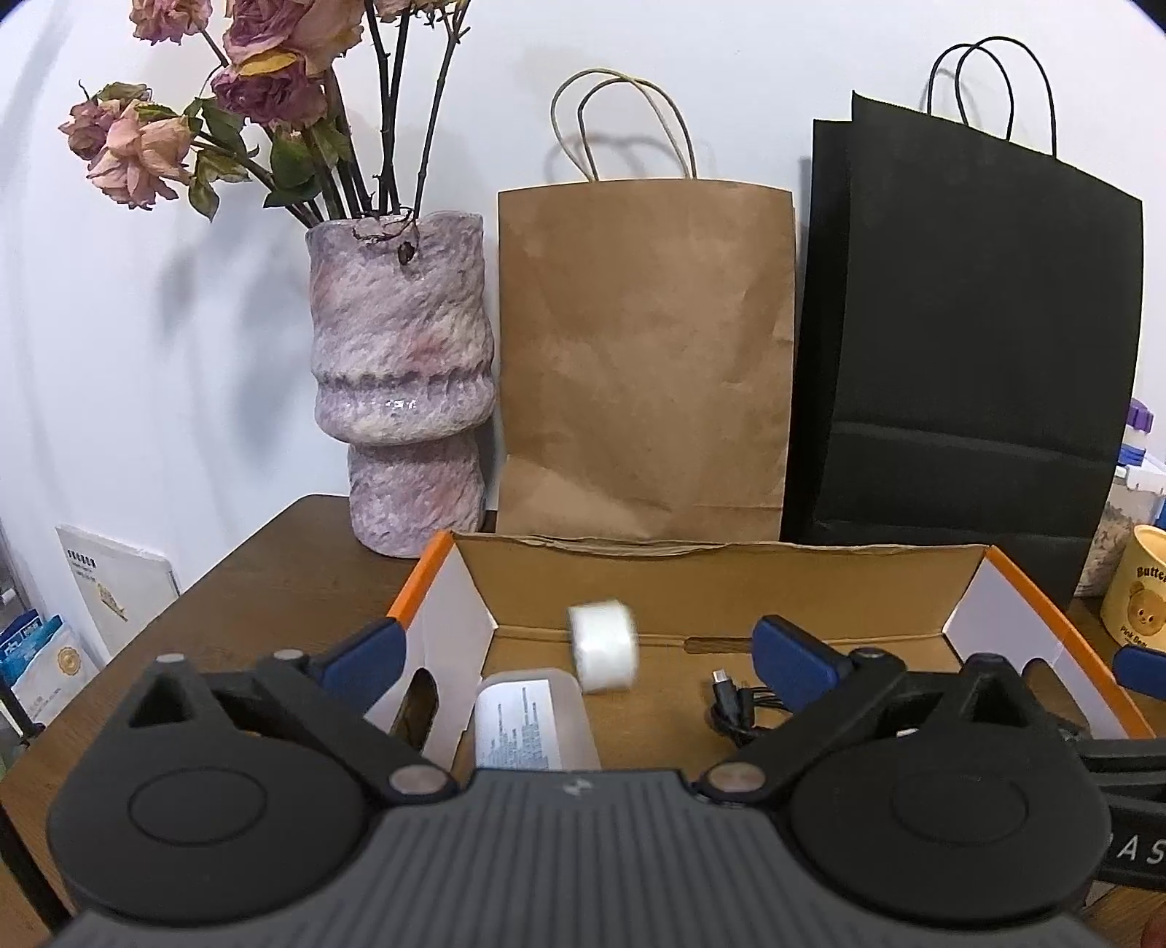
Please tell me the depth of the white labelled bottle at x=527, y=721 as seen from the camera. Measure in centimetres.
17.2 centimetres

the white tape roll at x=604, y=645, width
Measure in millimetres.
33 millimetres

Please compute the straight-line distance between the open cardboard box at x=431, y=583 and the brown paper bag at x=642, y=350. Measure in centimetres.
19.8 centimetres

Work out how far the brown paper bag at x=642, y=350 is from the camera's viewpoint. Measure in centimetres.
34.4 centimetres

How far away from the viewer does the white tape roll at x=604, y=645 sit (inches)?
10.0 inches

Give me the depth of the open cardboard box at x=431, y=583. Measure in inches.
9.8 inches

